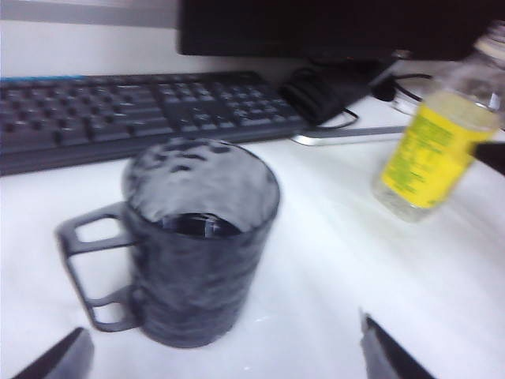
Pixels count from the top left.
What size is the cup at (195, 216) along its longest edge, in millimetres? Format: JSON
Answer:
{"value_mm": 116}
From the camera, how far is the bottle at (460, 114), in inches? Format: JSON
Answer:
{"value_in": 10.7}
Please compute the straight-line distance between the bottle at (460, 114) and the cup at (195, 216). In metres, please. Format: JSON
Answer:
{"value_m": 0.211}
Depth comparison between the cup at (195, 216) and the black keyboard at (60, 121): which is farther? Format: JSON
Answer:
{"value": "black keyboard"}
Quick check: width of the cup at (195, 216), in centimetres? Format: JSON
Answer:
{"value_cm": 8.2}
